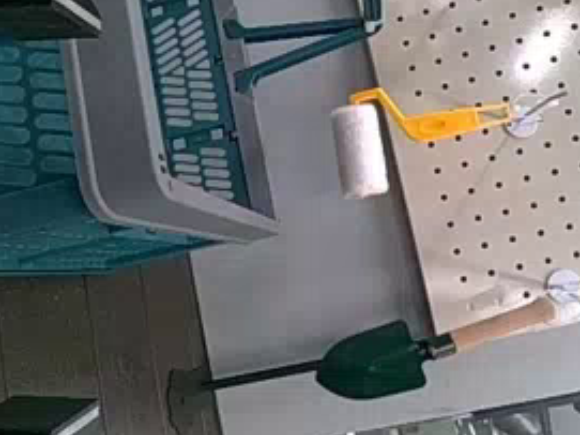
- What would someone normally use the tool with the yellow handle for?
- Rolling paint onto surfaces
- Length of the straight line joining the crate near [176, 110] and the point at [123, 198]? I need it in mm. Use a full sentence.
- The distance of the crate near [176, 110] from the point at [123, 198] is about 239 mm.
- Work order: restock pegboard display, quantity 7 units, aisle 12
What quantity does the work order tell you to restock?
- 7 units
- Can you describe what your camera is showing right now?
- A small paint roller and a garden trowel hang from a pegboard next to a teal and grey plastic crate, above a grey surface and a dark wood-look floor.
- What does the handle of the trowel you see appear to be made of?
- Wood
